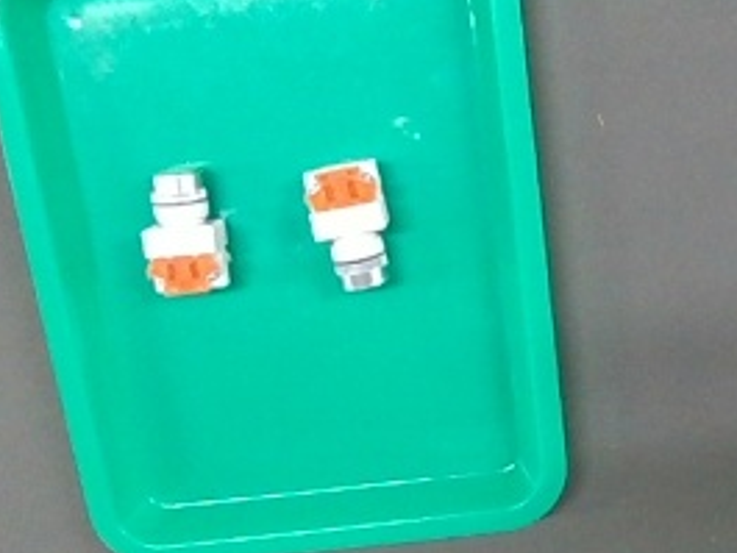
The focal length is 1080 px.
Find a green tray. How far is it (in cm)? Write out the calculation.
Position in the image: (276, 415)
Opposite edges: (30, 257), (541, 200)
Size in the image = sqrt((541 - 30)^2 + (257 - 200)^2) = 514 px
Real size ≈ 26.3 cm
Distance = focal length * real size / size in the image = 1080 * 26.3 / 514 = 55.3 cm
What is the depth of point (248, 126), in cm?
56.1
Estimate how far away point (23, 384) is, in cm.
60.1
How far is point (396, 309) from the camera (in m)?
0.588
